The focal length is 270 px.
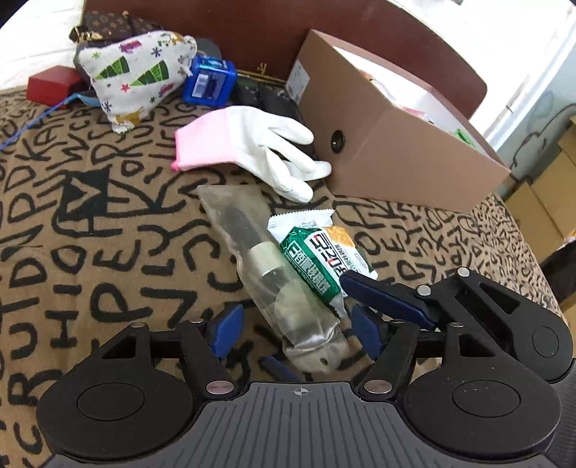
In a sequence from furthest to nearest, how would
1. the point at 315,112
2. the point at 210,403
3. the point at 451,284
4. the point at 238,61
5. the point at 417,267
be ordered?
the point at 238,61 > the point at 315,112 > the point at 417,267 > the point at 451,284 > the point at 210,403

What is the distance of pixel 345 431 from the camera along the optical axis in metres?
0.046

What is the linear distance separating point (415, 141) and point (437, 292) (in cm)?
17.6

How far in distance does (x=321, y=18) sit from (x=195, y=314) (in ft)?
1.480

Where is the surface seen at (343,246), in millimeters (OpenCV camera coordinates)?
(32, 2, 191)

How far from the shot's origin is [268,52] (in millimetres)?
355

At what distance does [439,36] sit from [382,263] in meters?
0.496

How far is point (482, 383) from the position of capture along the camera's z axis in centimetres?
5.2

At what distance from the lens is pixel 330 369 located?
6.22 inches

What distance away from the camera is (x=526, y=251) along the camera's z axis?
0.498 metres

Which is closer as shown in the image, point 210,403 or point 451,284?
point 210,403

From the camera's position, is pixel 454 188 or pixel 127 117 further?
pixel 454 188

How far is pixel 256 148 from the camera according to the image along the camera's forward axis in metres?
0.235

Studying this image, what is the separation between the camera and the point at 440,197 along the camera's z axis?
346 mm

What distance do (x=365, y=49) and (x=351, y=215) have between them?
346 millimetres

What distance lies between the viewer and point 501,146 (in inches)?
29.23

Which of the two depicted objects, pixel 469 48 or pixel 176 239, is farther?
pixel 469 48

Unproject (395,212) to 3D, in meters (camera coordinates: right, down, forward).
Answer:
(0.118, -0.039, 0.313)

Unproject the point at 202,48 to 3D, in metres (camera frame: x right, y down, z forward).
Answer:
(-0.142, -0.290, 0.301)

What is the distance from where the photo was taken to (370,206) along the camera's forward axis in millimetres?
298

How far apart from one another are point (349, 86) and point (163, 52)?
201 mm

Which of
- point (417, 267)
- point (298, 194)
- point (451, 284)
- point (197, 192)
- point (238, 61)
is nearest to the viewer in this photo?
point (451, 284)

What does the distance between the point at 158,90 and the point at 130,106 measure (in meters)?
0.037
